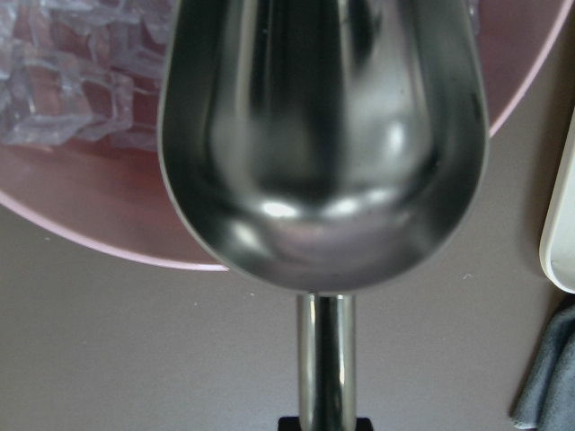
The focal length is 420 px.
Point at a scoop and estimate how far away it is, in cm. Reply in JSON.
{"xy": [324, 121], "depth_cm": 11.9}
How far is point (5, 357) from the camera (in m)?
0.230
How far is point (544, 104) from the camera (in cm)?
24.0
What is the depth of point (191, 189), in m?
0.128
